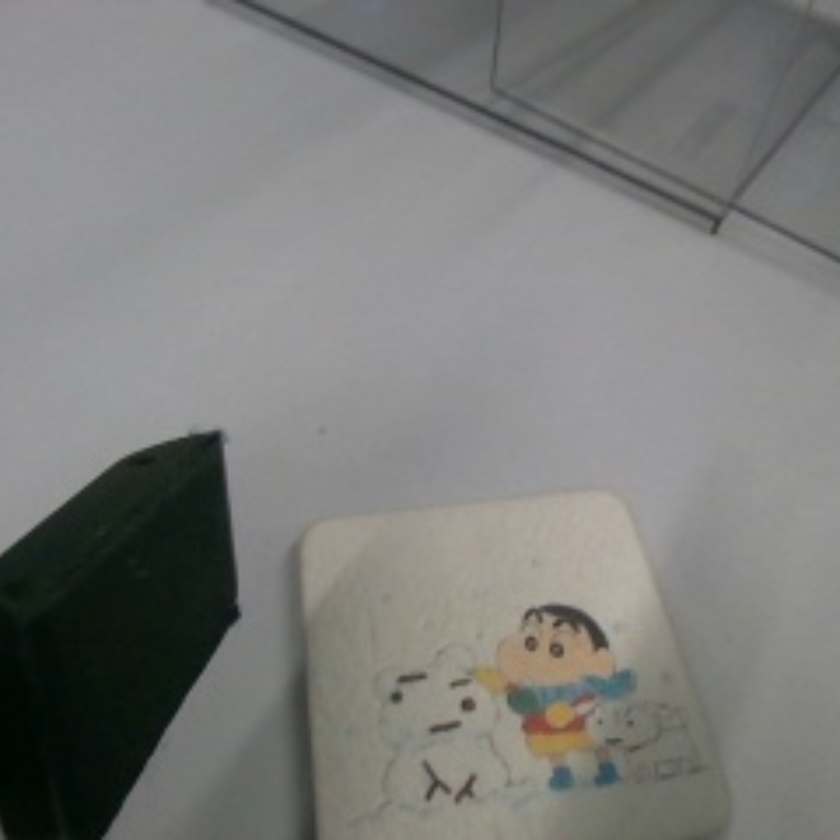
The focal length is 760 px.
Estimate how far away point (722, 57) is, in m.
0.261
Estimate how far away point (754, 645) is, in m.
0.131
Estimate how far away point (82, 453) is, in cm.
14.0
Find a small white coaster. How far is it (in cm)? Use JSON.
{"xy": [509, 726], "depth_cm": 11.2}
